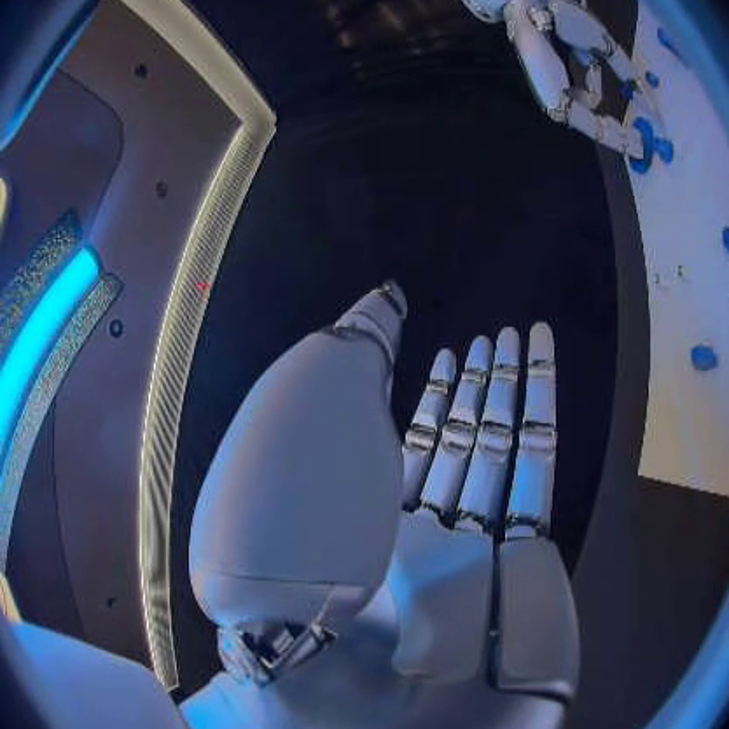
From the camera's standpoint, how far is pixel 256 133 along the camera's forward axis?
117.8 centimetres

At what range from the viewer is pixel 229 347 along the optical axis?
904 mm

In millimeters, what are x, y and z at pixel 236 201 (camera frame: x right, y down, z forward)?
(-735, -752, 1143)

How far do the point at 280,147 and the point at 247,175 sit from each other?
241 millimetres

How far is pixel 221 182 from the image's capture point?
1086 mm

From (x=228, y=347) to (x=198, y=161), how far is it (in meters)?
0.994

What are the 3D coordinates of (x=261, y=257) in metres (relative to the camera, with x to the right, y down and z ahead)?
(-0.441, -0.367, 0.933)

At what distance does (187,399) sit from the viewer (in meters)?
0.996

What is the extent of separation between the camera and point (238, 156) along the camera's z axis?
113.1cm

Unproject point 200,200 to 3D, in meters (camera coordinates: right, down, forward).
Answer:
(-0.926, -0.744, 1.037)

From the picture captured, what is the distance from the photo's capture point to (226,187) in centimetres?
110.5

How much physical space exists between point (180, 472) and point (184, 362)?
44.4cm

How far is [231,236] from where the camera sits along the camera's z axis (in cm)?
111.7

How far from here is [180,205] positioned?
97.0 centimetres

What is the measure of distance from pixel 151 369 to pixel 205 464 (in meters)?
0.502

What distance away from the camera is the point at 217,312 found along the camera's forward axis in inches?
39.67

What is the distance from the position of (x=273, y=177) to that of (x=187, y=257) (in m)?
0.566
